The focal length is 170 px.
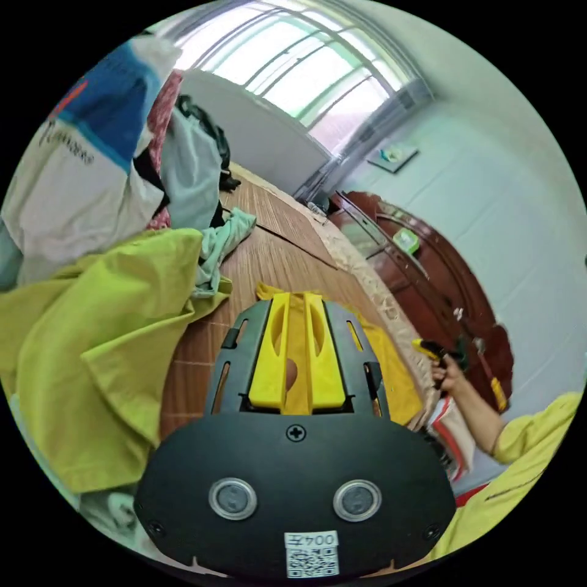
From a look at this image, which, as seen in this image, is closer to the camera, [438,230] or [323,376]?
[323,376]

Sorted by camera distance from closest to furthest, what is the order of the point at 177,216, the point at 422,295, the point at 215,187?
the point at 177,216 < the point at 215,187 < the point at 422,295

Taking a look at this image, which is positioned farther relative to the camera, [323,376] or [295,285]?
[295,285]

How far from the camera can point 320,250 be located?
0.806 meters

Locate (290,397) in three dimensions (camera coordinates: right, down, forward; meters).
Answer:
(-0.009, 0.142, 0.227)

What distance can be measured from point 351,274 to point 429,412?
786 millimetres

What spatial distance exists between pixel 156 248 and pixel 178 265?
27 mm

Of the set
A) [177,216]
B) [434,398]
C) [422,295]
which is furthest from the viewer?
[422,295]

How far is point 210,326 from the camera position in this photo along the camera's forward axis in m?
0.225

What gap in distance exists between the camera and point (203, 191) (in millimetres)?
271

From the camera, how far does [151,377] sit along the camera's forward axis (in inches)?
3.92

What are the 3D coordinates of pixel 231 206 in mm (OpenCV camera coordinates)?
(-210, -296, 485)

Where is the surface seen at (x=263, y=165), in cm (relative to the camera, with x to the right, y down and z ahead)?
(-34.5, -136.8, 143.2)

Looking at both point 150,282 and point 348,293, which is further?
point 348,293

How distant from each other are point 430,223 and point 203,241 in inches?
58.13

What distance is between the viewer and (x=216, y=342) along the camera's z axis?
8.49 inches

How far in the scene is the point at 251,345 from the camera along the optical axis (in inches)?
3.22

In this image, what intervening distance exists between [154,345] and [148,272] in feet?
0.203

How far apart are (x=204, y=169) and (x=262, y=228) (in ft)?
0.925

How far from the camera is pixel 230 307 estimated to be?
27.0 centimetres

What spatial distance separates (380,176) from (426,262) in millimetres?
1127

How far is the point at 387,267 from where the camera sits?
101.0 centimetres

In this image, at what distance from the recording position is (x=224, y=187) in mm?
537
